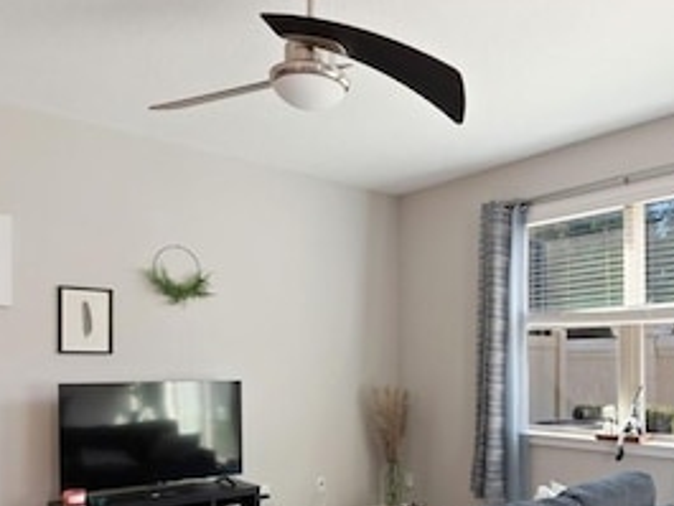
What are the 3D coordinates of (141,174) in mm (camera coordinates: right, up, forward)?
(-1190, 449, 4544)

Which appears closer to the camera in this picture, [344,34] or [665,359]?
[344,34]

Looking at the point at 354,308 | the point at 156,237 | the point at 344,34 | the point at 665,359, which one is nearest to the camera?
the point at 344,34

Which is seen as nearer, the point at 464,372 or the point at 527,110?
the point at 527,110

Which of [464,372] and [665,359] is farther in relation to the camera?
[464,372]

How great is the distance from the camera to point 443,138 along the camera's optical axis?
4350 mm

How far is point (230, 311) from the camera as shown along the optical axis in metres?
4.79

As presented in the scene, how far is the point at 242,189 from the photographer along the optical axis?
4.96 m

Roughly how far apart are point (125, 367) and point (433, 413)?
2.31 m

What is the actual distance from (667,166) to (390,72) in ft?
7.37

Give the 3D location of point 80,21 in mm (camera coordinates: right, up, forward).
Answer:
(-1051, 939, 3199)

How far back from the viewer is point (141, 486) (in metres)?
3.96

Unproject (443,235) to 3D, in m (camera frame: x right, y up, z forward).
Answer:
(0.88, 0.11, 5.34)

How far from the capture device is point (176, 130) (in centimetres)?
448

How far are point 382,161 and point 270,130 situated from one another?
34.8 inches

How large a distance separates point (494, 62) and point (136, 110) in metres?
2.09

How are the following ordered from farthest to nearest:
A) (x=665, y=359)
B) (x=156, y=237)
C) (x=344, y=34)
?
(x=156, y=237) → (x=665, y=359) → (x=344, y=34)

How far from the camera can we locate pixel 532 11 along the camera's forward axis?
2839mm

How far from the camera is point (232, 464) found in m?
4.26

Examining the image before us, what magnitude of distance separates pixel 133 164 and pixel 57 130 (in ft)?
1.46

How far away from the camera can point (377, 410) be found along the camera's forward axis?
5.32m

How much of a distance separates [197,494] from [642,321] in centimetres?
291

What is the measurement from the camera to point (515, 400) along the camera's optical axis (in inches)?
175
